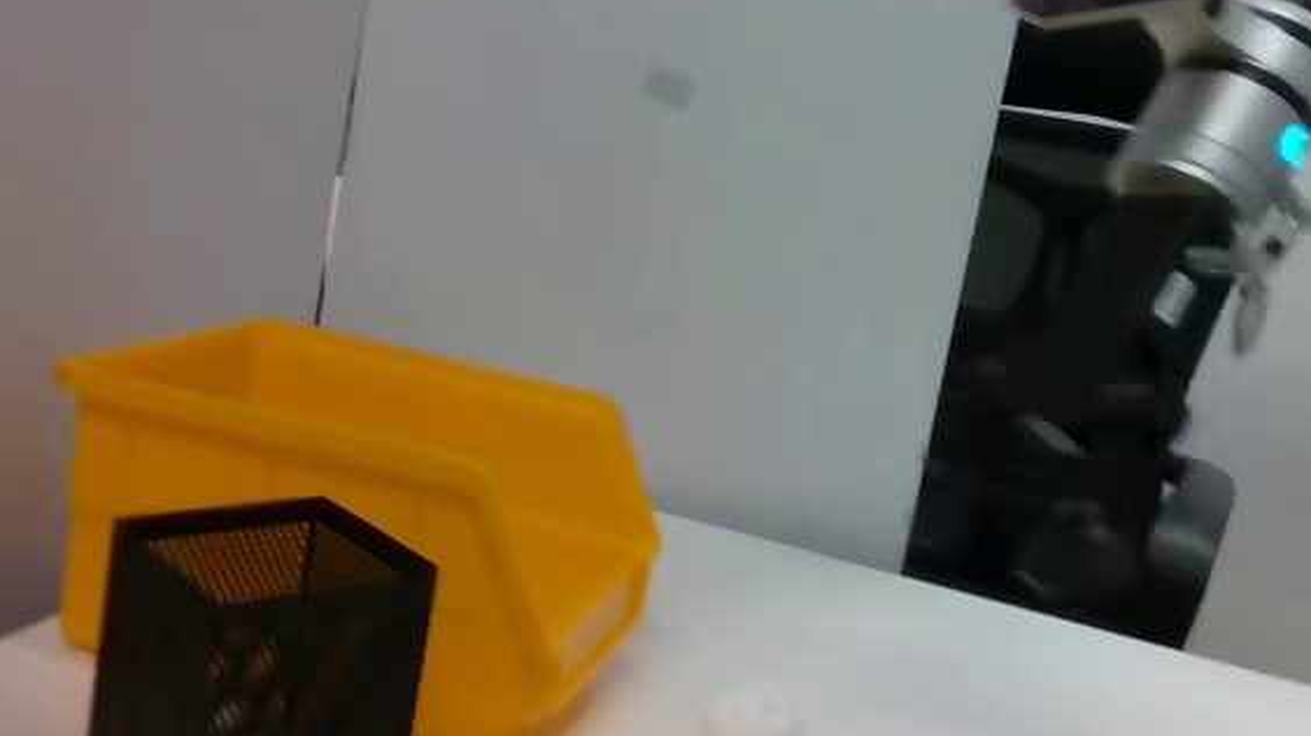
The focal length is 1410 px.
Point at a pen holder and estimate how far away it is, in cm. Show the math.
Position in the image: (250, 667)
Edge pixels: (99, 652), (418, 692)
Span in the image = √((418 - 99)² + (692 - 652)²) = 321 px
Physical span ≈ 9.4 cm
Distance = focal length · physical span / span in the image = 1410 · 9.4 / 321 = 41.3 cm
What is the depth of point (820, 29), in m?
0.846
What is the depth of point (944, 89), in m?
0.842
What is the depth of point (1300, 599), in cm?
230.8
